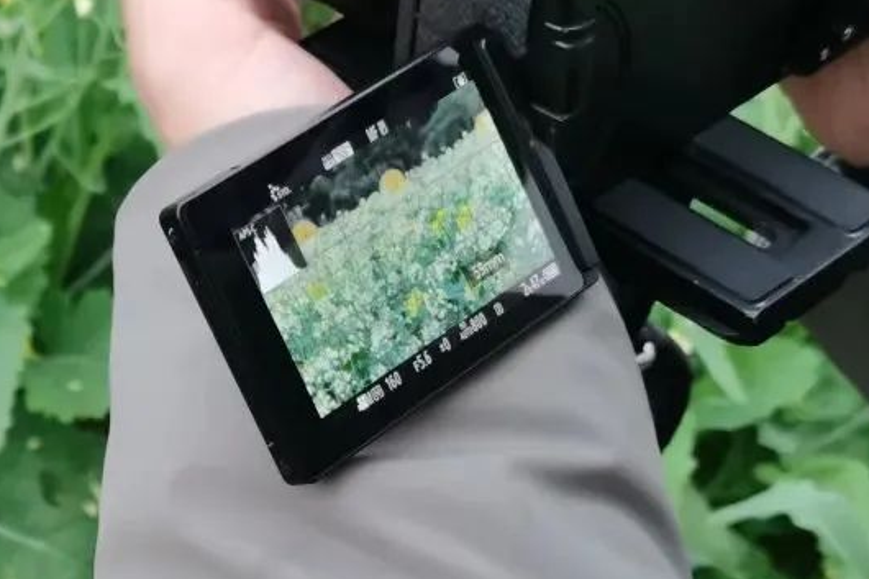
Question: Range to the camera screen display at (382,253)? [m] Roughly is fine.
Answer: 0.41 metres

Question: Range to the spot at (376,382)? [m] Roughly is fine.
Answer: 0.41 metres

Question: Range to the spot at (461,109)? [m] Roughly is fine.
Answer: 0.42 metres

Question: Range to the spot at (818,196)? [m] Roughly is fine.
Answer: 0.46 metres

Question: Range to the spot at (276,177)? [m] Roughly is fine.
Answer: 0.40 metres

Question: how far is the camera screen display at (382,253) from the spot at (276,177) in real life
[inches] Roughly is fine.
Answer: 1 inch

